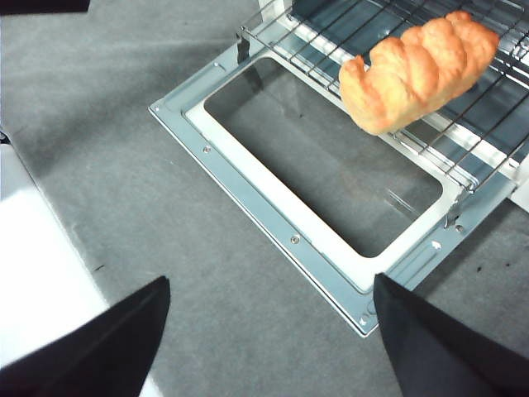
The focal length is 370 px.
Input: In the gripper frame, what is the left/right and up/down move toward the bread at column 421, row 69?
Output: right: 9.7 cm and up: 6.1 cm
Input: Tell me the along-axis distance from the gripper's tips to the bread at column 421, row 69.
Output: 15.2 cm
